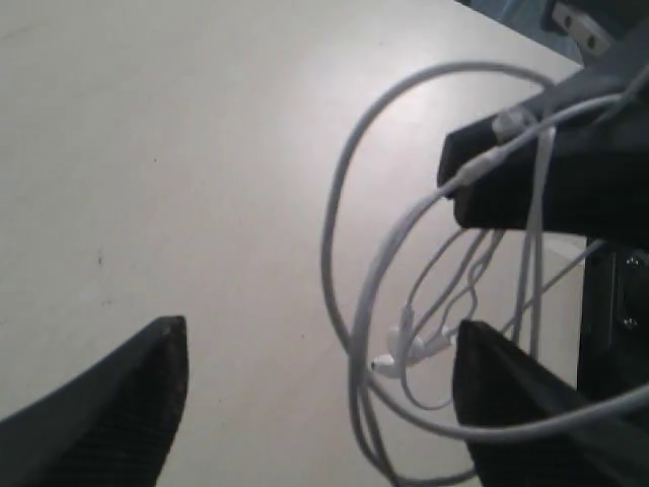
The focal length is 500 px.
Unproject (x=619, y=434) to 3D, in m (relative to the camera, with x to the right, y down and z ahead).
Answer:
(0.043, 0.031, 0.073)

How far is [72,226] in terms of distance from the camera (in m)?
0.342

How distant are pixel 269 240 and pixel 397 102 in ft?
0.797

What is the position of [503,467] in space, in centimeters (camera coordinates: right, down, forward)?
(3.4, 4.6, 9.4)

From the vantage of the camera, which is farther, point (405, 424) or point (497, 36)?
point (497, 36)

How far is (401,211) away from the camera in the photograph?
444 millimetres

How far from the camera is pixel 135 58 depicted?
457 mm

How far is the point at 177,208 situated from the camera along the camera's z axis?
0.376 metres

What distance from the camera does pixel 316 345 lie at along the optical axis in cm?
34.5

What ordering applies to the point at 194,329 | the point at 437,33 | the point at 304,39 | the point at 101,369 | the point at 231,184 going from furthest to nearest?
the point at 437,33
the point at 304,39
the point at 231,184
the point at 194,329
the point at 101,369

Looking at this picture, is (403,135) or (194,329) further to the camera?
(403,135)

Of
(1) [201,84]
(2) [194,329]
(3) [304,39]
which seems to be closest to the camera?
(2) [194,329]

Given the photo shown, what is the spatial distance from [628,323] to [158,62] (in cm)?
46.5

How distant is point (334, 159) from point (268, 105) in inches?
3.32

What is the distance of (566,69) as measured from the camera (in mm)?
702

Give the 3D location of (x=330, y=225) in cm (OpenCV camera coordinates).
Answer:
(0.6, 0.4, 40.5)

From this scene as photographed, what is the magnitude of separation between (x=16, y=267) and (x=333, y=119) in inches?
11.72

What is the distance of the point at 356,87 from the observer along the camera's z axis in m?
0.534

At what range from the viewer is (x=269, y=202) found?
406mm

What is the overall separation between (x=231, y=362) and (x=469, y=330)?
0.779 ft

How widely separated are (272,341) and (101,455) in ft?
0.869

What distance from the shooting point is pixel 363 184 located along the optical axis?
451 millimetres

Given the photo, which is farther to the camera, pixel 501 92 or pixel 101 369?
pixel 501 92
